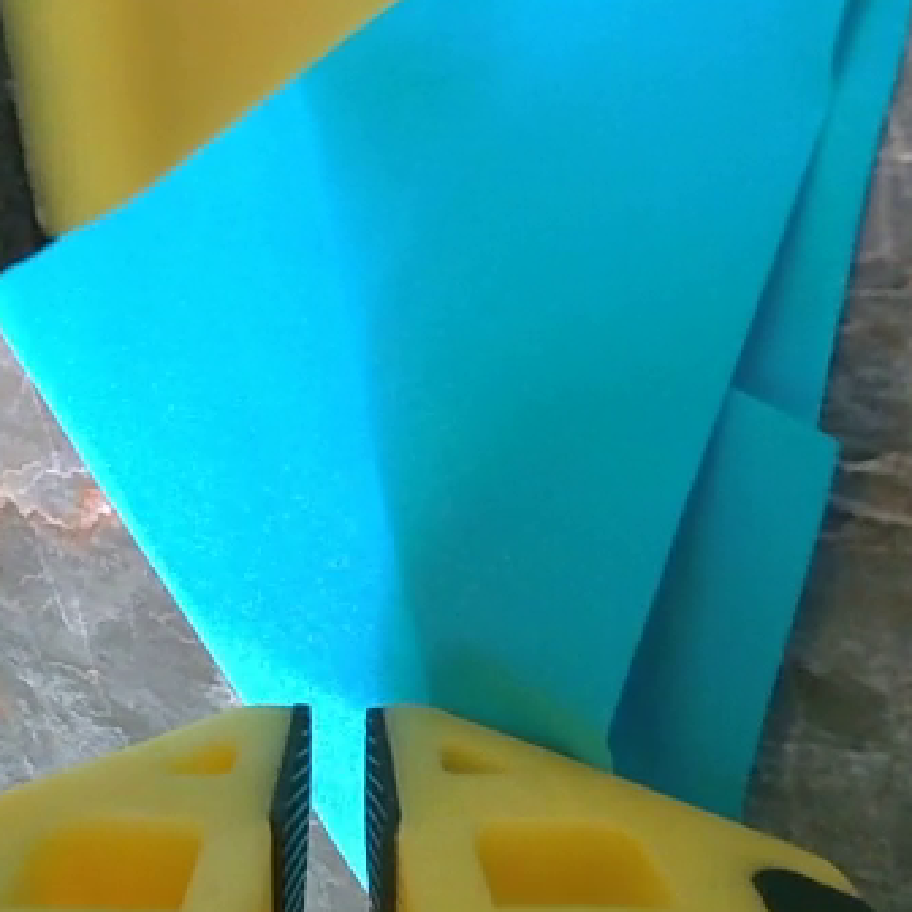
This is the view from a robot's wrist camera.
Aiming the end effector at the cyan-blue paper sheet near <392, 373> requires, in the camera image, a move up.
Centering the tool tip on the cyan-blue paper sheet near <392, 373> calls for a sideways translation of 0.4 centimetres right.
Ignoring sideways offset, the cyan-blue paper sheet near <392, 373> is ahead of the fingertips along the gripper's pointing direction by 0.9 centimetres.
